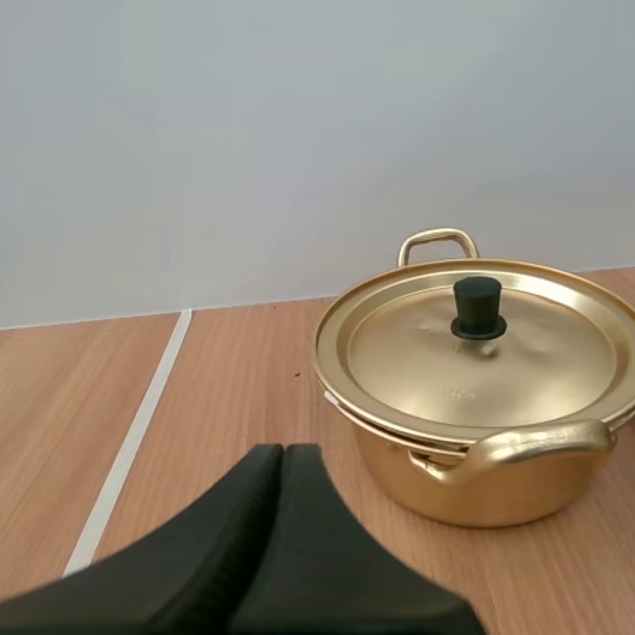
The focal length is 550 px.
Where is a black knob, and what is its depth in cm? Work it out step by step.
Location: (479, 306)
Opposite edges: (479, 277), (479, 340)
Size in pixels = 340 - 277 = 63 px
Actual size ~ 3.2 cm
Distance = focal length * actual size / size in pixels = 550 * 3.2 / 63 = 27.9 cm
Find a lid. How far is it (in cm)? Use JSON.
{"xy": [481, 362], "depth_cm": 26.0}
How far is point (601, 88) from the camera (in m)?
0.41
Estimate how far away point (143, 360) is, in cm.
44.0
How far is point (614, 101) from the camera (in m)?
0.42
